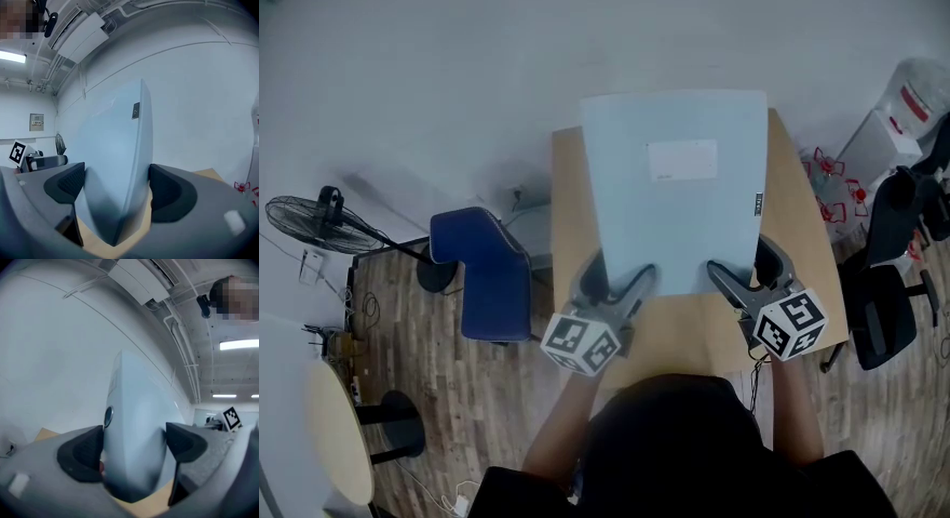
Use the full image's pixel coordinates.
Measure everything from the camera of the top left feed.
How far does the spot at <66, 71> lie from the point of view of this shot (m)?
Approximately 1.353 m.
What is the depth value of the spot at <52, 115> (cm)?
Maybe 184.0 cm.
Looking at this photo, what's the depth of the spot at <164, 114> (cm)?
The camera is 74.5 cm from the spot at <164, 114>.
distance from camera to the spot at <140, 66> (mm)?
About 819 mm from the camera.
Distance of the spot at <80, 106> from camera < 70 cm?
Nope
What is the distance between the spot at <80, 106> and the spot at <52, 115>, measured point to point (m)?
1.694 m or so.
